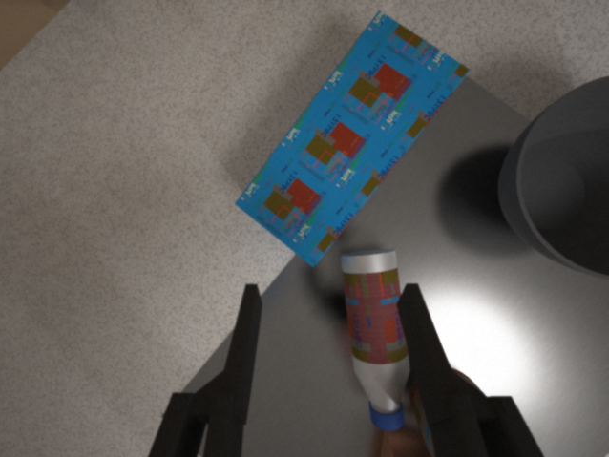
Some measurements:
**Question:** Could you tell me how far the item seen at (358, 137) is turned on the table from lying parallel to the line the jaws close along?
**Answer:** About 52 degrees.

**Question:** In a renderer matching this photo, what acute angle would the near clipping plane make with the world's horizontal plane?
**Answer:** About 7 degrees.

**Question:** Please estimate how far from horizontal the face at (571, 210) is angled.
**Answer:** About 0 degrees.

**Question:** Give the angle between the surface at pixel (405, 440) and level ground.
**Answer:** About 90 degrees.

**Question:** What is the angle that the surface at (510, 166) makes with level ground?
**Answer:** About 79 degrees.

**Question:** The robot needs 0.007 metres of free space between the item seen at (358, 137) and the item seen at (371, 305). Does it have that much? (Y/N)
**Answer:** Y.

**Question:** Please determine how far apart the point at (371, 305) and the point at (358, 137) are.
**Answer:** About 0.139 metres.

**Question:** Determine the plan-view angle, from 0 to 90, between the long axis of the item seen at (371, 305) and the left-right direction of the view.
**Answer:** About 83 degrees.

